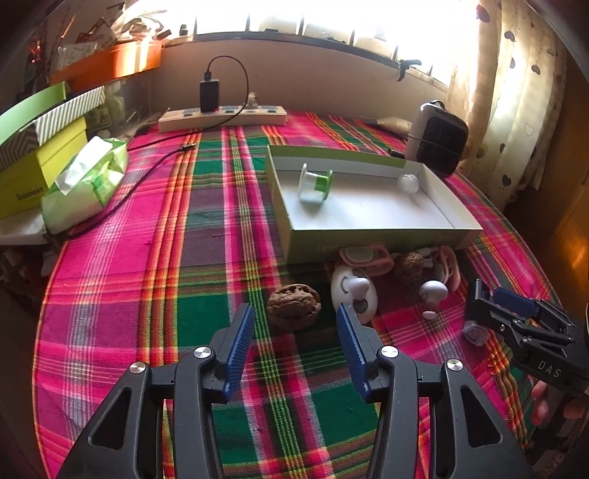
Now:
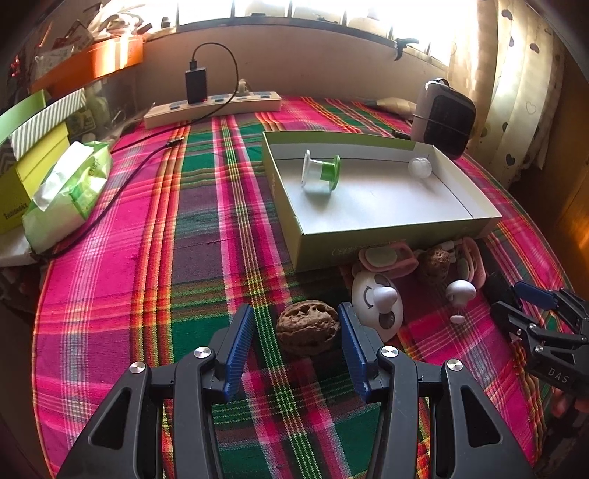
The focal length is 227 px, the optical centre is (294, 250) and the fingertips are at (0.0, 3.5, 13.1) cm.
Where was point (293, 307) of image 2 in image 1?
[282, 287]
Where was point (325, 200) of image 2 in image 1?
[317, 208]
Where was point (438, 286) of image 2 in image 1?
[412, 285]
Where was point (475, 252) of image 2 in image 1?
[451, 259]
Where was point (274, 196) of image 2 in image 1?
[273, 201]
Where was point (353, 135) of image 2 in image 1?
[349, 152]
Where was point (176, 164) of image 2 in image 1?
[188, 167]
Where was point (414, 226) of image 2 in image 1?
[392, 231]
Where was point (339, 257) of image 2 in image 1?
[324, 254]
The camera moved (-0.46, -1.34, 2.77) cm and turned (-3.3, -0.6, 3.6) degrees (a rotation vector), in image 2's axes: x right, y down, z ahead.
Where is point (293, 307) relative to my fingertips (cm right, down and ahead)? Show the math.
Match in image 1: (282, 287)
Lens distortion: small
Without the rotation = (282, 287) rotated by (3.3, 0.6, -3.6) degrees = (286, 274)
Parallax in y = 274 − 307 = -33 px
Pixels from centre = 274 − 250 = 24 px
Depth = (focal length × move down − pixels from centre × move ahead) ÷ parallax = (227 × (-1.34) − 24 × 2.77) ÷ (-33) = (-304.18 − 66.48) ÷ (-33) = -370.66 ÷ (-33) = 11.2 cm
Right of the camera = (x − centre x) × depth ÷ focal length = (293 − 294) × 11.2 ÷ 227 = 0.0 cm
Down from the camera = (y − centre y) × depth ÷ focal length = (307 − 250) × 11.2 ÷ 227 = 2.8 cm
Offset = (right, down, depth) − fingertips = (0.0, 2.8, 11.2) − (0.0, 3.5, 13.1) = (0.0, -0.7, -1.9) cm
Between the fingers? maybe
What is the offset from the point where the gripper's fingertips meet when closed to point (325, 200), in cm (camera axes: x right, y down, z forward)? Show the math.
Match in image 1: (317, 208)
Lens distortion: small
Without the rotation = (317, 208) rotated by (3.3, 0.6, -3.6) degrees = (317, 193)
Parallax in x = 317 − 325 = -8 px, too small to triangulate
Depth by eye ≈ 19.4 cm
Right of the camera = (x − centre x) × depth ÷ focal length = (325 − 294) × 19.4 ÷ 227 = 2.6 cm
Down from the camera = (y − centre y) × depth ÷ focal length = (200 − 250) × 19.4 ÷ 227 = -4.3 cm
Offset = (right, down, depth) − fingertips = (2.6, -4.3, 19.4) − (0.0, 3.5, 13.1) = (2.6, -7.8, 6.3) cm
Between the fingers? no
